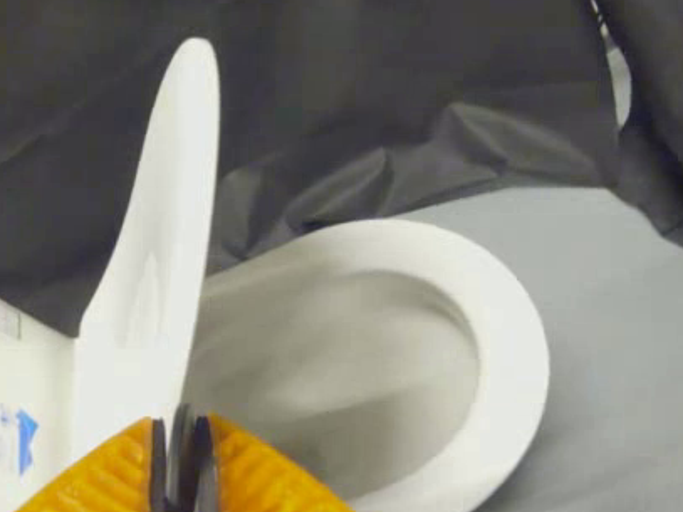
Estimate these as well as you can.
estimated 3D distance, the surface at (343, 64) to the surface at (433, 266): 57.0 centimeters
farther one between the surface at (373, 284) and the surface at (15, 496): the surface at (373, 284)
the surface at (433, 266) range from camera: 53.5 centimeters
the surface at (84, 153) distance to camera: 90.3 centimeters
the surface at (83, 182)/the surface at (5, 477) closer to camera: the surface at (5, 477)
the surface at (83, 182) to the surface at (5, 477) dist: 72.7 centimeters
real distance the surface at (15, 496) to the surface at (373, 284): 43.1 centimeters
